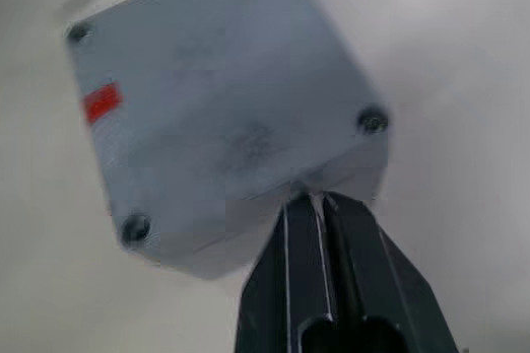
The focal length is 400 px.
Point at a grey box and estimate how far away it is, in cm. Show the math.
Position in the image: (223, 91)
Endpoints: (102, 170), (349, 57)
Span in pixels = √((349 − 102)² + (170 − 57)²) = 272 px
Physical span ≈ 6.5 cm
Depth = focal length × physical span / span in pixels = 400 × 6.5 / 272 = 9.6 cm
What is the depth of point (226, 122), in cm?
9.4
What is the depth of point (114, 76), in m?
0.106
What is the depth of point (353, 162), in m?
0.094
